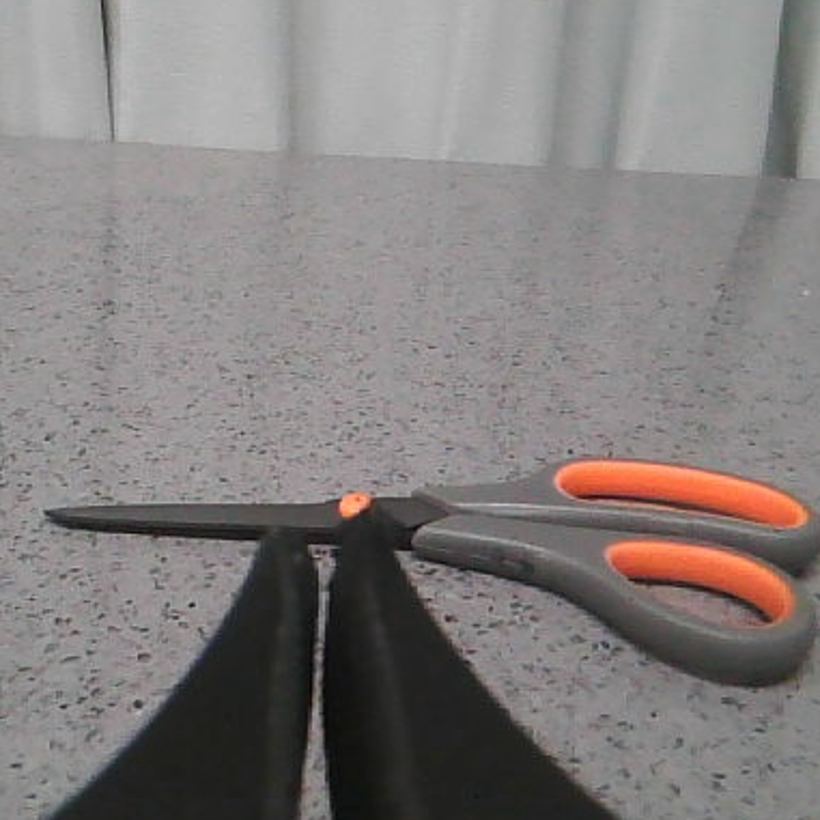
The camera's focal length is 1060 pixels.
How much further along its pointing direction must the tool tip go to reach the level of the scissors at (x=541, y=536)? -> 0.136 m
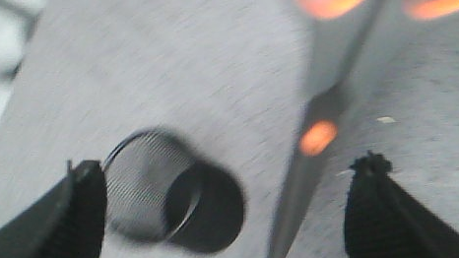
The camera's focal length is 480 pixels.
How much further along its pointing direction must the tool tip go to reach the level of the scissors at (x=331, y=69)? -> 0.087 m
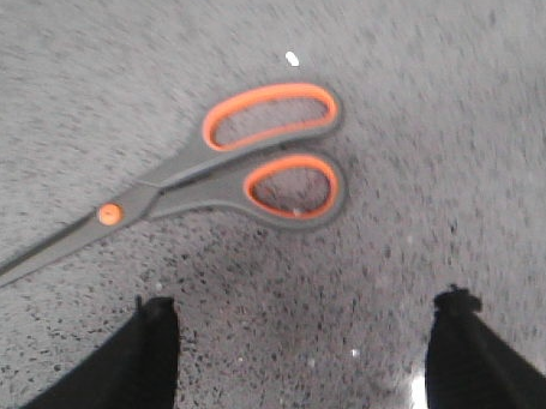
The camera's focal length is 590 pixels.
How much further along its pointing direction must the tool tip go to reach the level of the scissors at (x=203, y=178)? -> 0.167 m
